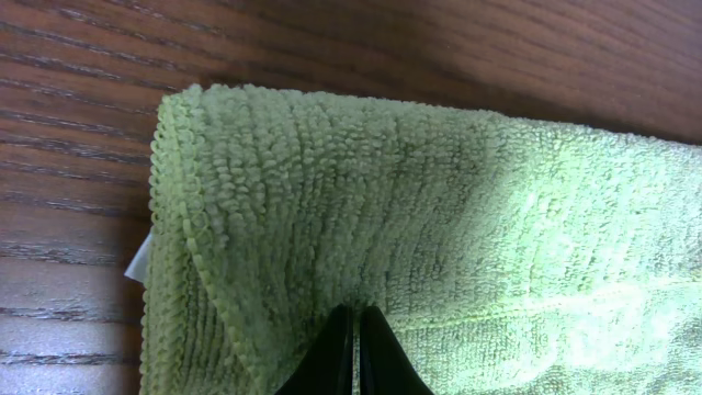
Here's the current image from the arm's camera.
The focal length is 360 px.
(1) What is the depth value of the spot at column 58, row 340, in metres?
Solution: 0.077 m.
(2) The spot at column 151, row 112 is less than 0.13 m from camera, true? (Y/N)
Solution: Y.
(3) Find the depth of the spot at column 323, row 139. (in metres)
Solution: 0.081 m.
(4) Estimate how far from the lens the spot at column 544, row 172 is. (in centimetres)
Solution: 10.8 cm.
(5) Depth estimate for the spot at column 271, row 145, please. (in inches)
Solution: 3.1 in.
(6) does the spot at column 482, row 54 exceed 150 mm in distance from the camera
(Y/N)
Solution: N.
